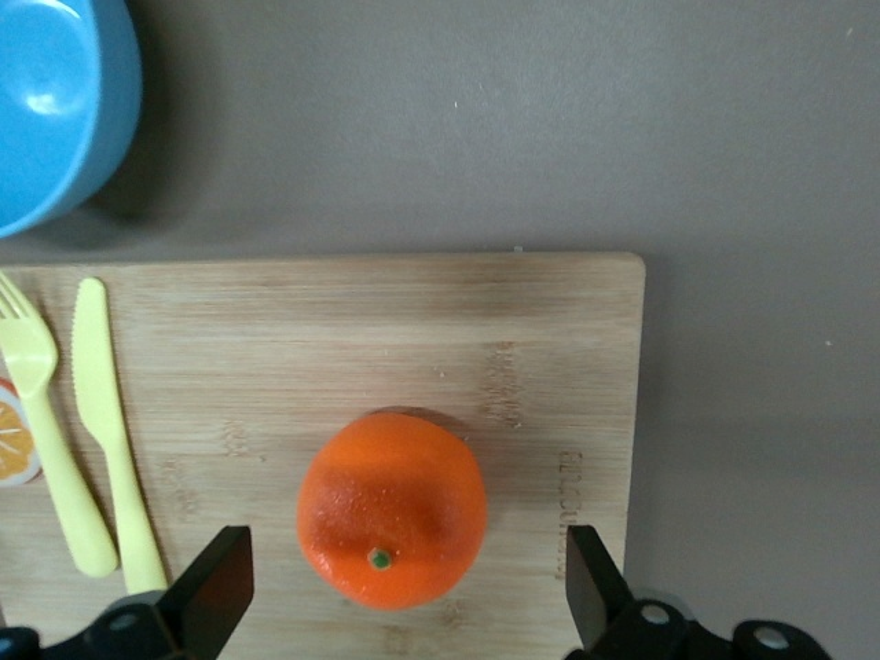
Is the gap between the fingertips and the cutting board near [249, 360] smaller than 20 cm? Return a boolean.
true
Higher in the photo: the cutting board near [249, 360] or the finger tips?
the cutting board near [249, 360]
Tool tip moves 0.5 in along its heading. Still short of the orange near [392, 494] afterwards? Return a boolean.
true
